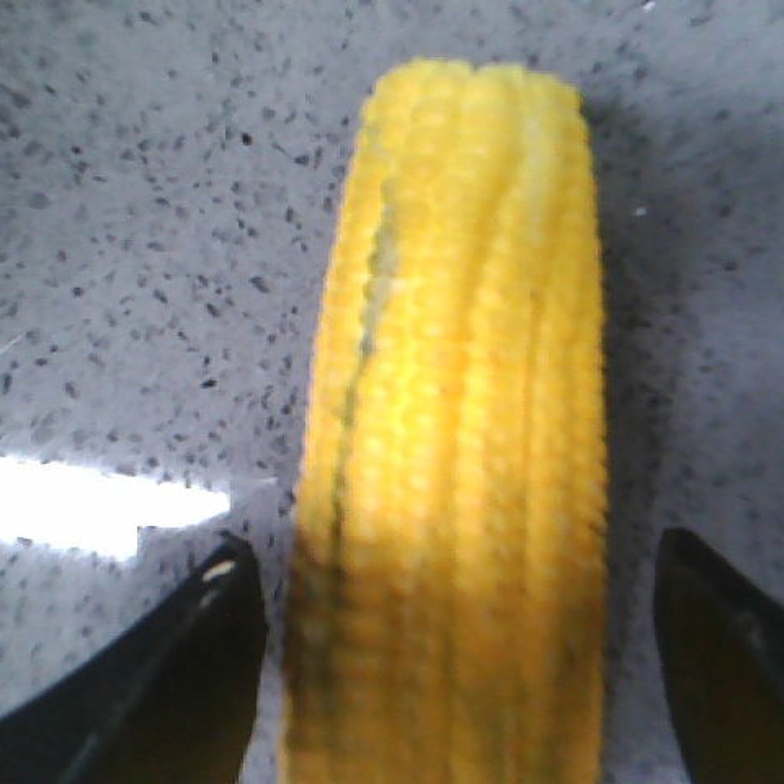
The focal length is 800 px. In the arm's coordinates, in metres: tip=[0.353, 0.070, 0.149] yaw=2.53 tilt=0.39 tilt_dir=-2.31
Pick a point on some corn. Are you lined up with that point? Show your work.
Corn: pixel (445, 644)
Going straight down, the gripper lands at: (458, 592)
Error right in the picture ≈ -0.002 m
Error up in the picture ≈ -0.004 m
Picture right, in the arm's axes = (cos(yaw), sin(yaw)) = (cos(2.53), sin(2.53)) = (-0.819, 0.574)
Picture up, in the arm's axes = (-sin(yaw), cos(yaw)) = (-0.574, -0.819)
Move = error right · picture right + error up · picture up = -0.002 · (-0.819, 0.574) + (-0.004) · (-0.574, -0.819) = (0.004, 0.002) m
Target = tip + move = (0.353, 0.070) + (0.004, 0.002) = (0.357, 0.072) m
Distance to move = √(0.004² + 0.002²) = 0.004 m
Lined up (within 0.02 m)? 0.004 < 0.02, so yes
